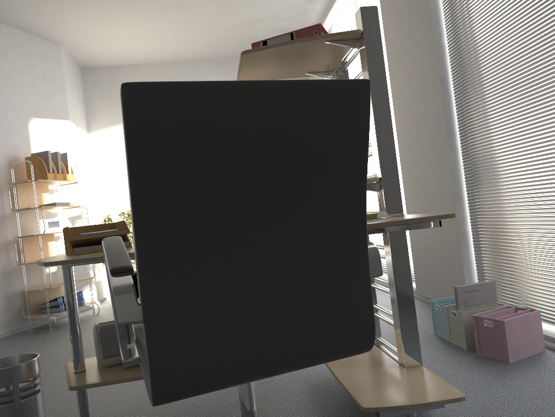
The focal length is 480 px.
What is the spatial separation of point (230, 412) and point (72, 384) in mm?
646

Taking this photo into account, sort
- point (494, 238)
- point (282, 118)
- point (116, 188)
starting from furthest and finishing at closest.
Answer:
point (116, 188)
point (494, 238)
point (282, 118)

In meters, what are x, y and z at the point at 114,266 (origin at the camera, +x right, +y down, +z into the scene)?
(-0.33, 0.12, 0.97)

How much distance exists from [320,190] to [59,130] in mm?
5039

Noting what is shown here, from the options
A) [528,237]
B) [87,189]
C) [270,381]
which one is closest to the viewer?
[270,381]

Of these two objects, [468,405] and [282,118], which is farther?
[468,405]

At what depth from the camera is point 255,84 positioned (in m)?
0.88

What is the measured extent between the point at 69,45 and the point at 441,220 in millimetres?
4567

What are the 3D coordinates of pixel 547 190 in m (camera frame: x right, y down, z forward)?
(1.29, -0.09, 2.31)

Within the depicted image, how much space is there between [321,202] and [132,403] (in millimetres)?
1740

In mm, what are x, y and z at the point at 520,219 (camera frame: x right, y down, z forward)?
(1282, 59, 2540)

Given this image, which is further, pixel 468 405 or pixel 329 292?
pixel 468 405

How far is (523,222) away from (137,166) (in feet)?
7.47

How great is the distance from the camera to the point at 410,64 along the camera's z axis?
347 centimetres

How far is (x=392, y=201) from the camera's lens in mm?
1888

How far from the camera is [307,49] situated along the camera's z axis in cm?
200

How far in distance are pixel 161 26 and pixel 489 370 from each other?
15.4 feet

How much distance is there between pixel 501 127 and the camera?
103 inches

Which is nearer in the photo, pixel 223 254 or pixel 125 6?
pixel 223 254

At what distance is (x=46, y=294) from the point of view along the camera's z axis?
15.6ft

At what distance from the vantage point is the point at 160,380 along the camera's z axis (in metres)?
0.89

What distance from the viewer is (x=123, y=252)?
3.46 feet

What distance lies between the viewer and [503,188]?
105 inches
